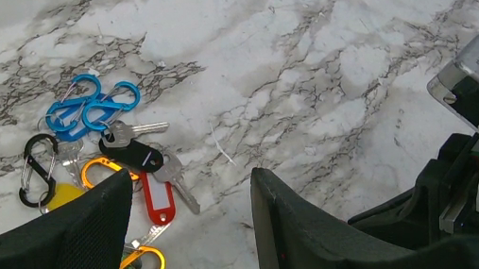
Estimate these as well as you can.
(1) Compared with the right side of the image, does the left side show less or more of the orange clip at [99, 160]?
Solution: more
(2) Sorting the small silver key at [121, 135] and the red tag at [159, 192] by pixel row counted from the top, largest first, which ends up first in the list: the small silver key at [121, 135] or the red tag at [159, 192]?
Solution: the red tag
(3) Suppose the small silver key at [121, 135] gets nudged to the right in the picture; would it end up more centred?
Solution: yes
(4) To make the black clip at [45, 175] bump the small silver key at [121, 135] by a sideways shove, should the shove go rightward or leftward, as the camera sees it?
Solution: rightward
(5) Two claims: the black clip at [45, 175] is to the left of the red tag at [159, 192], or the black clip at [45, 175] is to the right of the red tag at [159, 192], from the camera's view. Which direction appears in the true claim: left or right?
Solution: left
